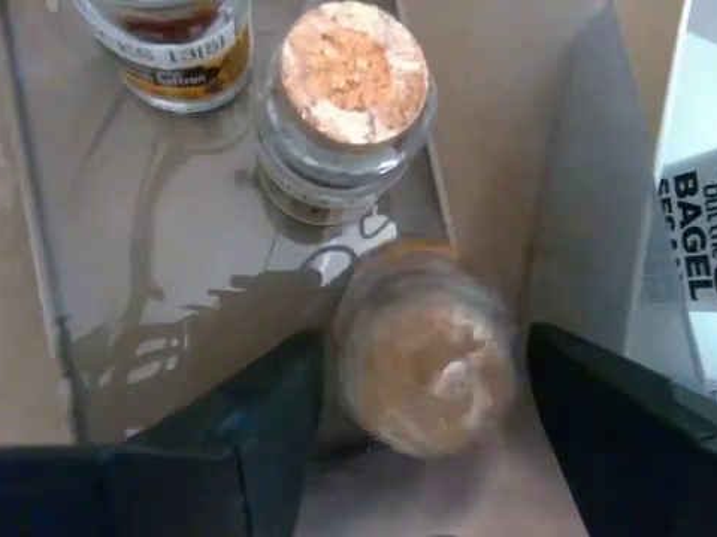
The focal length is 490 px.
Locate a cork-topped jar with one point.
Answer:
[421,355]

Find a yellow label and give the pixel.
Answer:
(209, 73)

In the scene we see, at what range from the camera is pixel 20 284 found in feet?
0.459

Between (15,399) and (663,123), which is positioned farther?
(15,399)

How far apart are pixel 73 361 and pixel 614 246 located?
147 mm

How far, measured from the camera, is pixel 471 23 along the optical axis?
16.5 centimetres

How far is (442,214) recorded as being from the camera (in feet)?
0.520

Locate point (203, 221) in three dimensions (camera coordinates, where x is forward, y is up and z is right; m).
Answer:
(0.146, 0.014, -0.046)

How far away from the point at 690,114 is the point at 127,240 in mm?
213

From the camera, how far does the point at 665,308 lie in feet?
0.323

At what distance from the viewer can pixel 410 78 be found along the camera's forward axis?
86 millimetres

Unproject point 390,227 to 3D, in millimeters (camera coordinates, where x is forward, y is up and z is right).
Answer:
(155, 13, 10)

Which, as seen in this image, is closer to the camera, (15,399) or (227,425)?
(227,425)

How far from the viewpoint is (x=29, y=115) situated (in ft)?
0.460

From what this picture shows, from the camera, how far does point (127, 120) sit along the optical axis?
0.476ft

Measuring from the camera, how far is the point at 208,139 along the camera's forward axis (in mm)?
148

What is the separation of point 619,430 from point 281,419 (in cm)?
5.1

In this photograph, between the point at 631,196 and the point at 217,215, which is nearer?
the point at 631,196

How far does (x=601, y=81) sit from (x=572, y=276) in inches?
2.38
